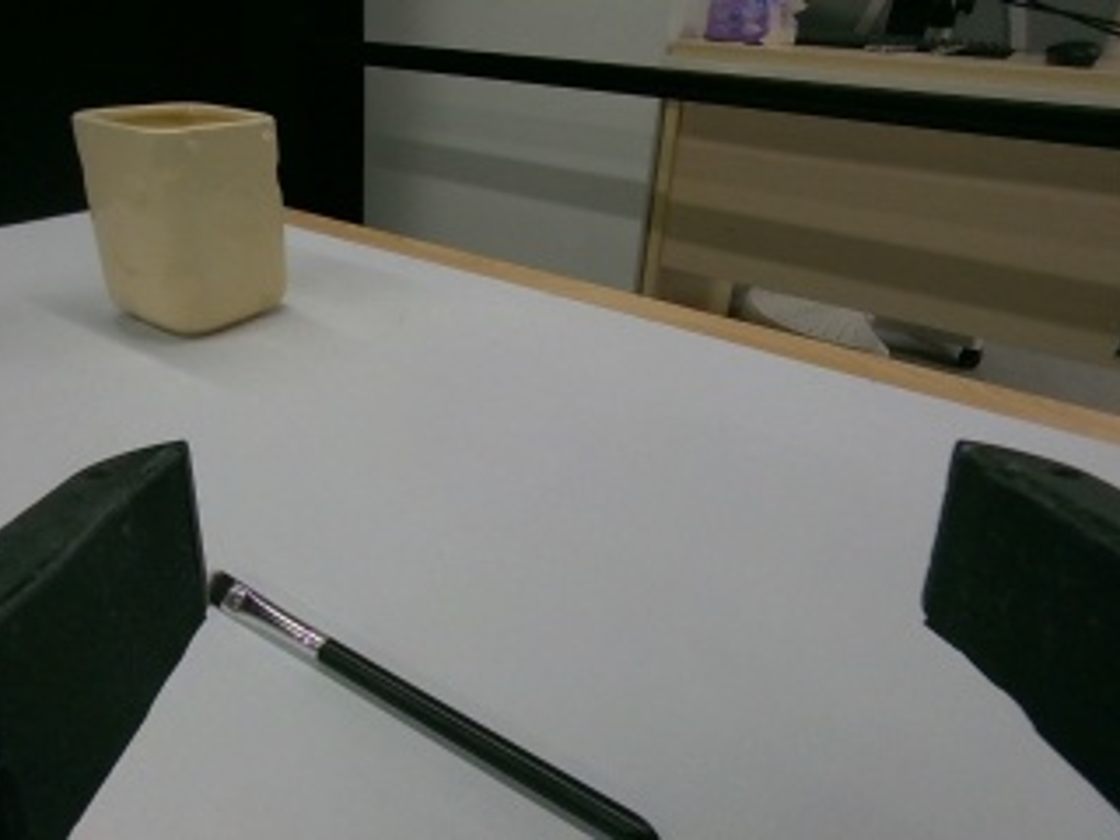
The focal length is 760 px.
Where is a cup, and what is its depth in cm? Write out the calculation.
Position in the image: (173, 155)
Opposite edges: (97, 225), (282, 209)
Apparent size = sqrt((282 - 97)**2 + (225 - 209)**2) = 186 px
Actual size ~ 9.6 cm
Depth = focal length * actual size / apparent size = 760 * 9.6 / 186 = 39.2 cm
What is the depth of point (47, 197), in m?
1.032
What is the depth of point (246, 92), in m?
1.283
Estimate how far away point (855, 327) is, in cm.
186.3
